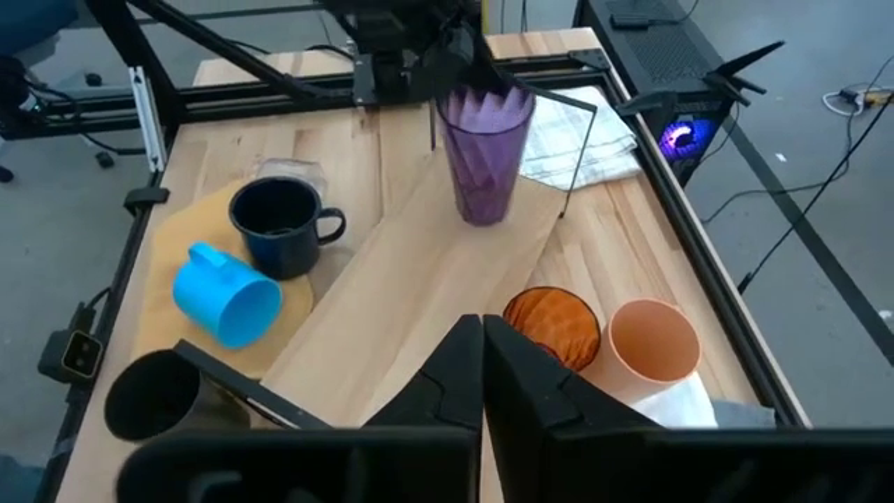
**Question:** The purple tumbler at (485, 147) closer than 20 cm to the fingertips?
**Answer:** No.

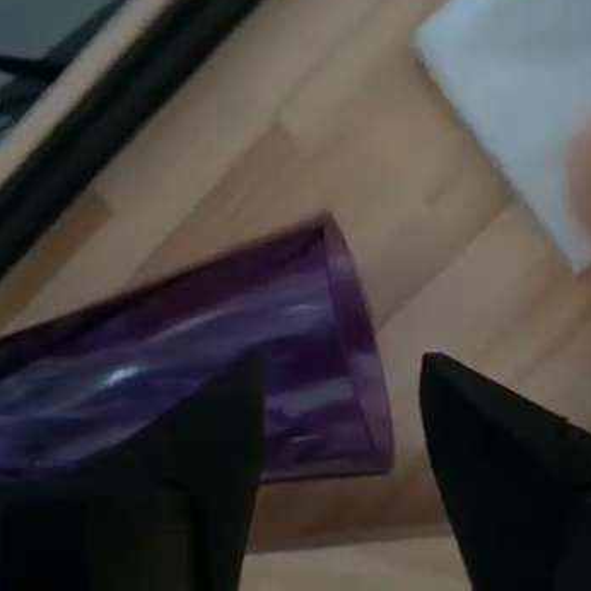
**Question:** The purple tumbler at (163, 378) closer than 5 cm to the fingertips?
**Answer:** No.

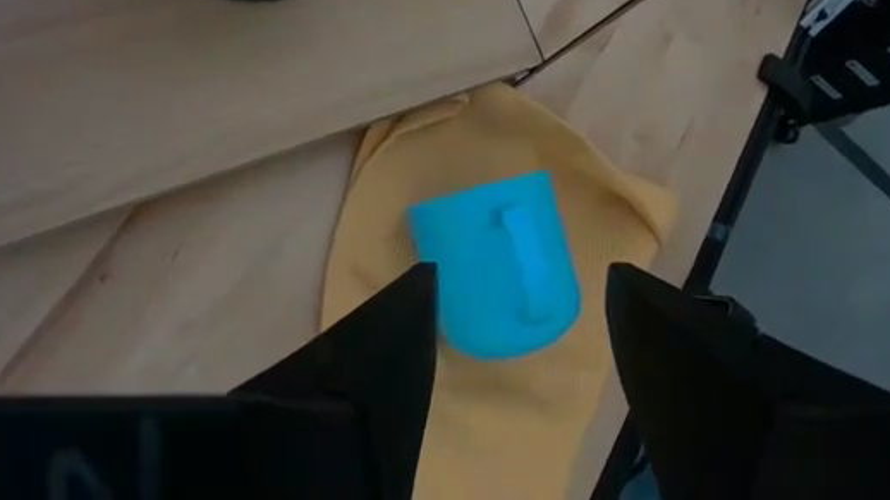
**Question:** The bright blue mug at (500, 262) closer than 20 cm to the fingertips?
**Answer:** Yes.

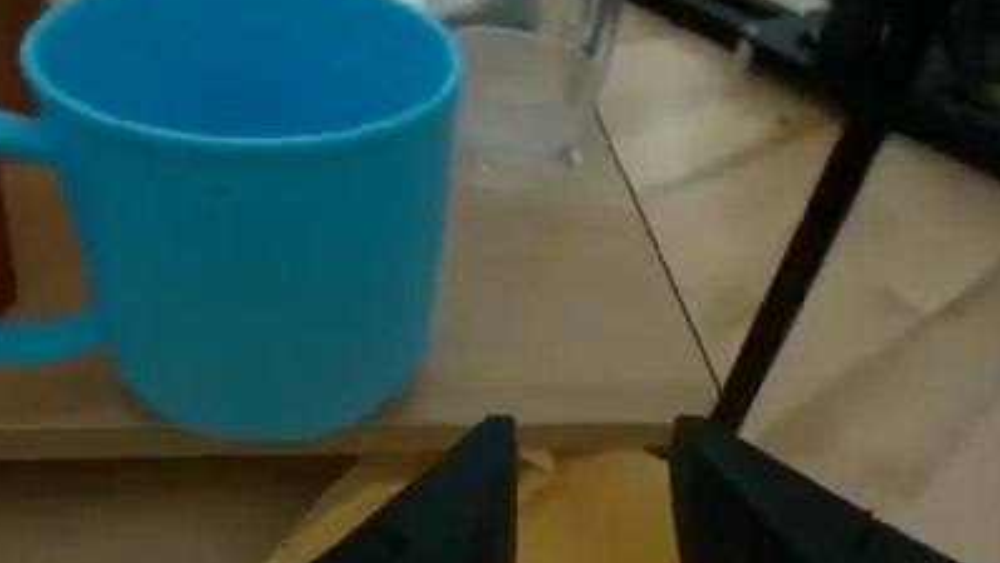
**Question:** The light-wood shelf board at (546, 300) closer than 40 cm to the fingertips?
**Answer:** Yes.

